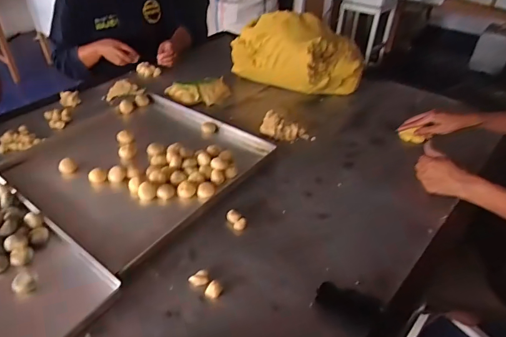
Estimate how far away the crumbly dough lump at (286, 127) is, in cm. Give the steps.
Endpoints: (265, 113), (308, 138)
Actual span: about 13.9 cm
Span in the image = sqrt((308 - 265)^2 + (138 - 113)^2) = 50 px
Focal length: about 370 px
Distance from the camera = focal length * actual span / span in the image = 370 * 13.9 / 50 = 102.9 cm
